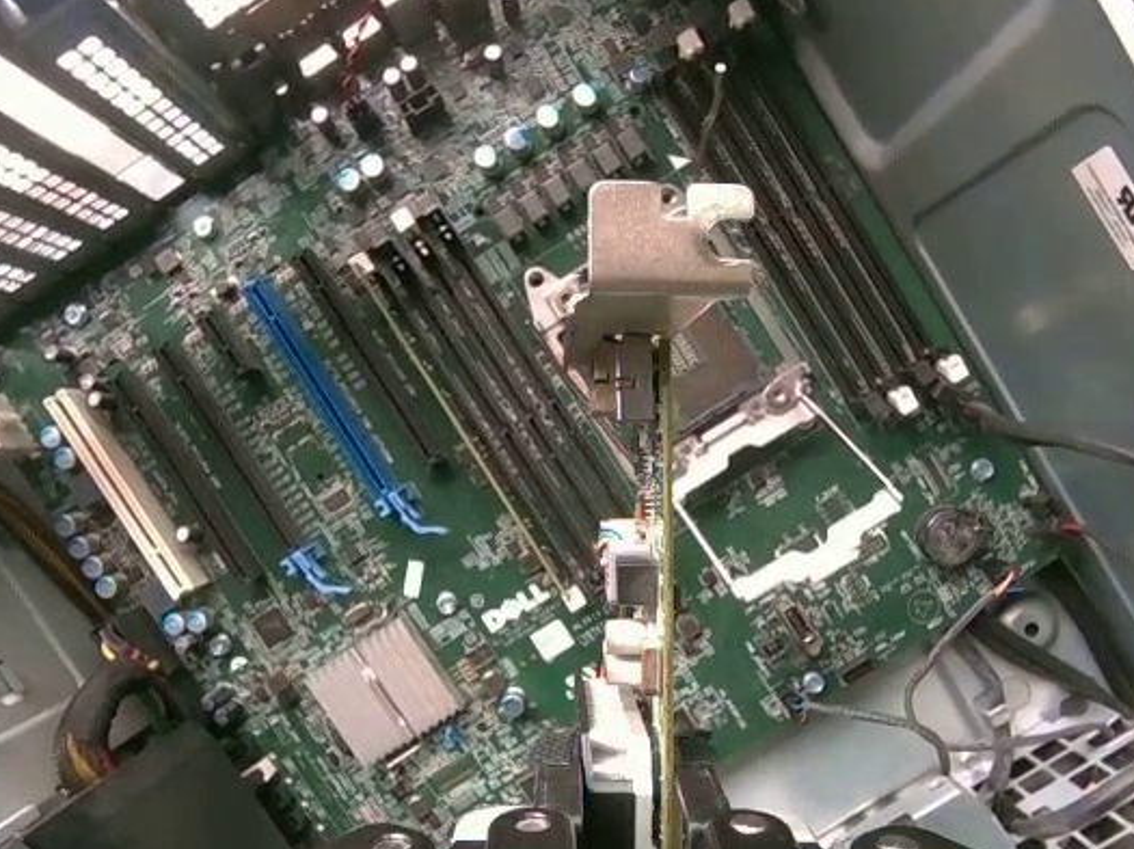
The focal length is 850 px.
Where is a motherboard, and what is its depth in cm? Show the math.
Location: (325, 452)
Endpoints: (153, 619), (891, 227)
Size in the image = sqrt((891 - 153)**2 + (619 - 227)**2) = 836 px
Actual size ~ 31.1 cm
Depth = focal length * actual size / size in the image = 850 * 31.1 / 836 = 31.6 cm
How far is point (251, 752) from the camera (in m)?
0.322
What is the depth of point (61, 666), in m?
0.292
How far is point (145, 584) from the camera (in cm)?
32.0
